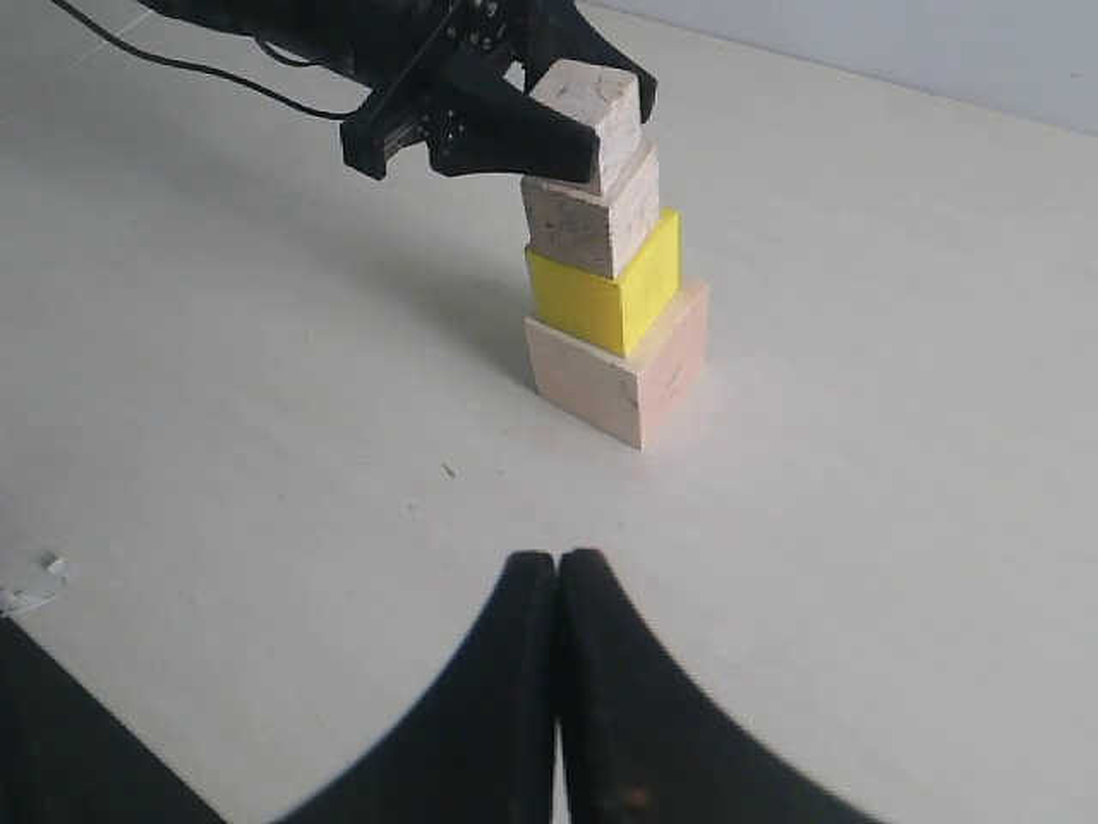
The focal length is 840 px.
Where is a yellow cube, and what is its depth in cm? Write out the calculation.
Pixel: (608, 313)
Opposite edges: (536, 314), (677, 274)
Size in the image = sqrt((677 - 536)^2 + (314 - 274)^2) = 147 px
Actual size ≈ 8.3 cm
Distance = focal length * actual size / size in the image = 840 * 8.3 / 147 = 47.4 cm
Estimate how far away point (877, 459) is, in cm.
49.8
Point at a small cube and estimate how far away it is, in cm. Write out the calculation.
Pixel: (623, 395)
Opposite edges: (540, 394), (705, 354)
Size in the image = sqrt((705 - 540)^2 + (394 - 354)^2) = 170 px
Actual size ≈ 10.8 cm
Distance = focal length * actual size / size in the image = 840 * 10.8 / 170 = 53.4 cm
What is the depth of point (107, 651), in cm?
48.8
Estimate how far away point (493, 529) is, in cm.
50.3
